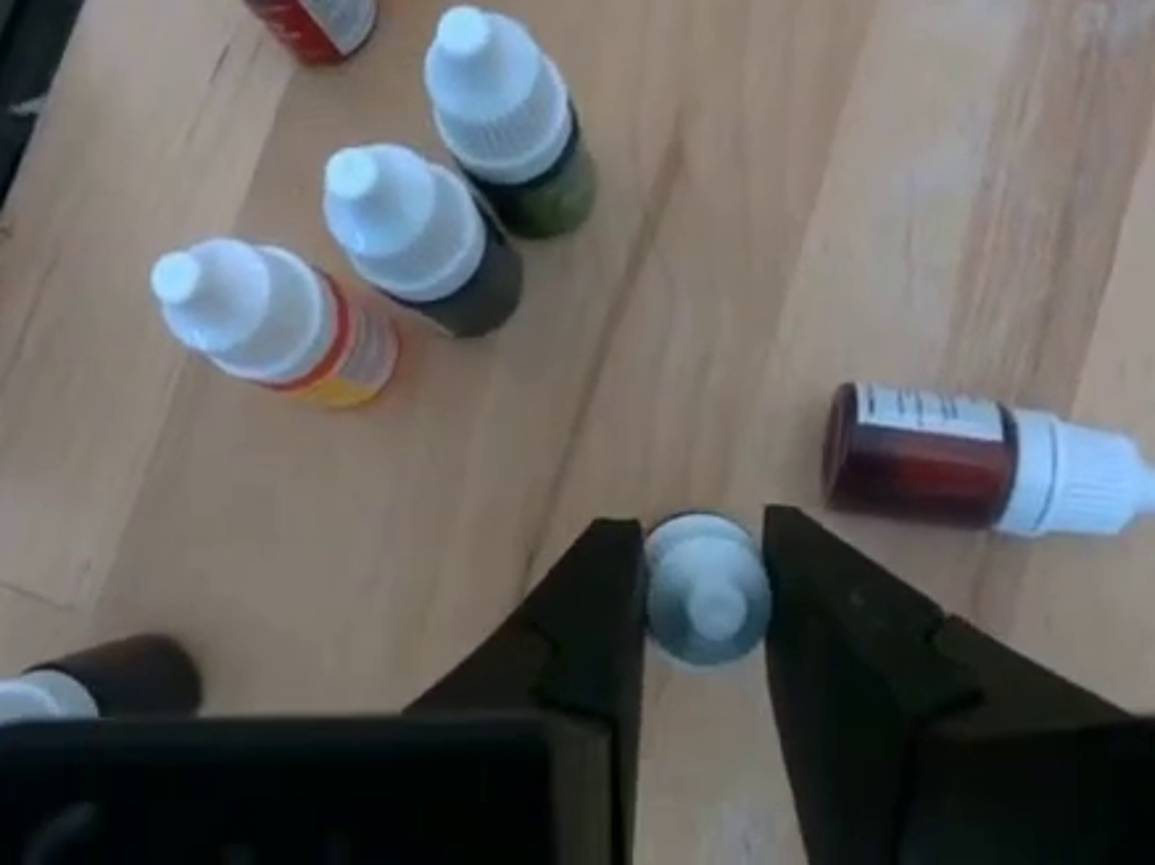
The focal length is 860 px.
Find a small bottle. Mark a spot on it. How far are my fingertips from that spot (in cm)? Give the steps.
Where the fingertips would meet: pixel (697, 537), depth ≈ 10.9 cm
Small bottle: pixel (955, 460), depth ≈ 11.3 cm
Forward = object depth - fingertip depth = 11.3 - 10.9 = 0.4 cm
Right of the fingertips ≈ 3.5 cm
Down from the fingertips ≈ -1.0 cm
Total distance = √(forward² + right² + down²) = √(0.4² + 3.5² + (-1.0)²) = 3.7 cm
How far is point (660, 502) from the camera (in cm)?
13.4
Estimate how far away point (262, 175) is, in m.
0.147
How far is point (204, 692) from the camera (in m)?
0.138
